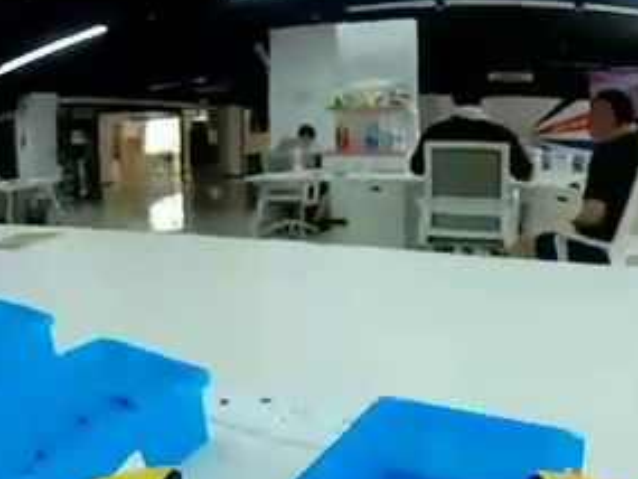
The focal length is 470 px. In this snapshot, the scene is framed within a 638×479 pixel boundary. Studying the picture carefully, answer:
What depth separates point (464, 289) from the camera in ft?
2.18

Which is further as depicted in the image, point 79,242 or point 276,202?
point 276,202

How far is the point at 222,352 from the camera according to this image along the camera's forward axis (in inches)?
18.94

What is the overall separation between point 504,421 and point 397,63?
12.547 feet

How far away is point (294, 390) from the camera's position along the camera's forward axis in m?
0.40

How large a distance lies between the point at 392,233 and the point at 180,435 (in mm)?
2827

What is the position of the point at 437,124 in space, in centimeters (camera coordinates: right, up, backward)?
(62.8, 62.2, -243.1)

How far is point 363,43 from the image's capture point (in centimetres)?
380.5

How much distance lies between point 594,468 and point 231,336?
0.39 m

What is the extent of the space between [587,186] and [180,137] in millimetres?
3786

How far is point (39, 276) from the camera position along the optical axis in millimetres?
781

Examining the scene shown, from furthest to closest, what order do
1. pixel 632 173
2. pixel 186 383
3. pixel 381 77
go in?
pixel 381 77 > pixel 632 173 > pixel 186 383

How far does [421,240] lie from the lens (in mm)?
2535

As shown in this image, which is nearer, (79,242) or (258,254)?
(258,254)

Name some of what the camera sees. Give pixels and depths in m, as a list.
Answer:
- white strip (276, 419): 0.353 m

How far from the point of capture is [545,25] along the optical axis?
4140 millimetres

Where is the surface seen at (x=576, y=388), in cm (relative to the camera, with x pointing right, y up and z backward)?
(23.1, -13.4, -36.7)

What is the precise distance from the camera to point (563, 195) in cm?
240.4
